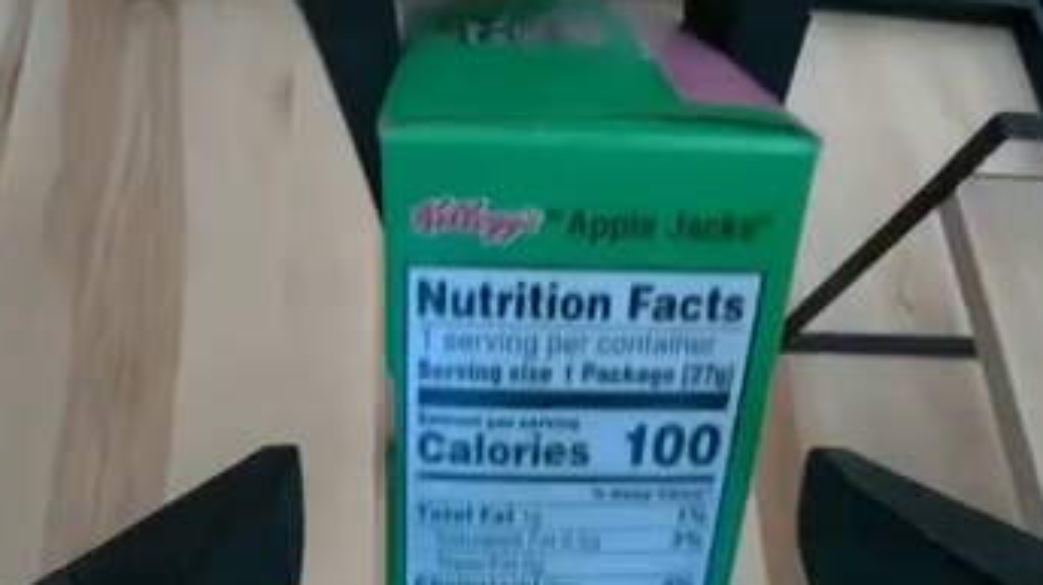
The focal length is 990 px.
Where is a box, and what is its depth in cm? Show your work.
Pixel: (589, 501)
Edges: (392, 427), (762, 427)
Size in the image = 762 - 392 = 370 px
True size ~ 4.1 cm
Depth = focal length * true size / size in the image = 990 * 4.1 / 370 = 11.0 cm
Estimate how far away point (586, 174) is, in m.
0.098
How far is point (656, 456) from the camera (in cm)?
11.0
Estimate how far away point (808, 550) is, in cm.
10.4
